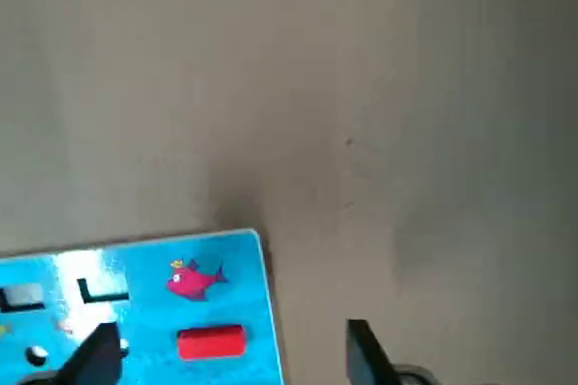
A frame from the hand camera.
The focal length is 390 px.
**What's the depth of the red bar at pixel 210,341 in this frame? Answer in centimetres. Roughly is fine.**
around 18 centimetres

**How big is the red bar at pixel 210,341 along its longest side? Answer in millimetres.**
around 33 millimetres

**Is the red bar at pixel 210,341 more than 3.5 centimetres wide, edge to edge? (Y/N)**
N

